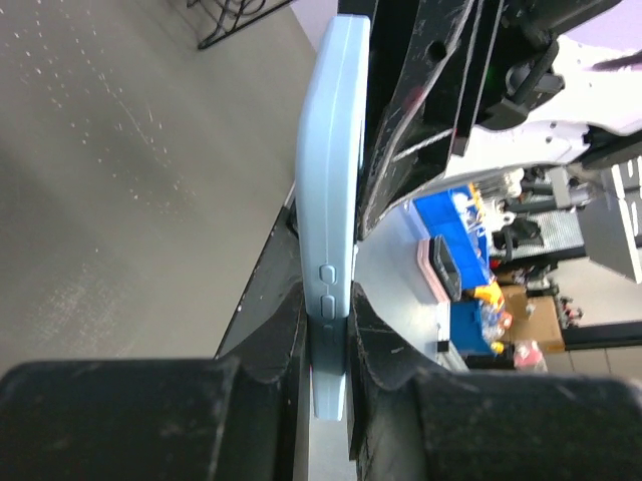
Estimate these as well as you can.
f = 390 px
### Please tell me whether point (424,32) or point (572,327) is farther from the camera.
point (572,327)

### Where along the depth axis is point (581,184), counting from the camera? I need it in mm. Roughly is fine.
919 millimeters

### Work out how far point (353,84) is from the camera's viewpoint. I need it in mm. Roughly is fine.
80 millimeters

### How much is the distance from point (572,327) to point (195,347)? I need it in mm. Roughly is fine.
4650 millimeters

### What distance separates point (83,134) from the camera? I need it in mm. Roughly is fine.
280 millimeters

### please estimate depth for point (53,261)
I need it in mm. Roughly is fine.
245 millimeters

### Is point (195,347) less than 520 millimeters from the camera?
yep

